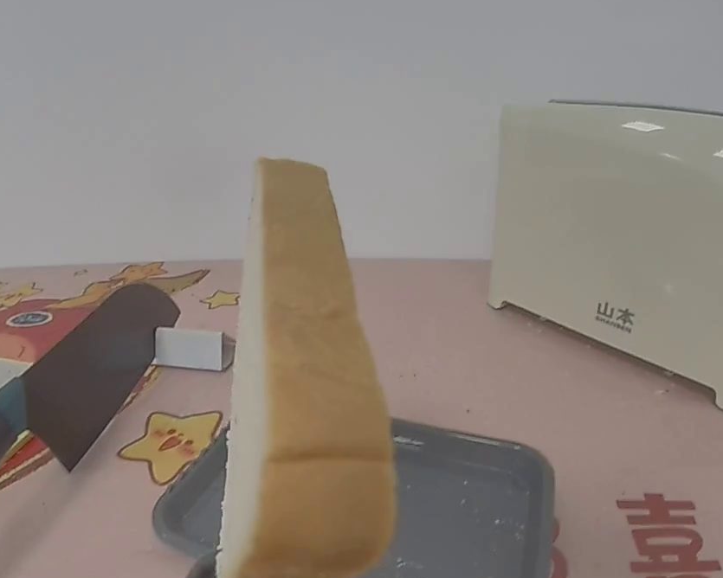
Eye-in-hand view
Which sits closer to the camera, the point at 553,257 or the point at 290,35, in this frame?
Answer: The point at 553,257
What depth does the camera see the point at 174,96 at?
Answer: About 45.4 centimetres
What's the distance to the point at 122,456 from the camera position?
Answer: About 21.2 centimetres
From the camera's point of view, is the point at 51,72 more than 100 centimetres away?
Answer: No
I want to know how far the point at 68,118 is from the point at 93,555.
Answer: About 53.1 centimetres
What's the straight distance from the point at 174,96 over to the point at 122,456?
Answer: About 40.1 centimetres
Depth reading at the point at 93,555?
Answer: About 15.2 centimetres
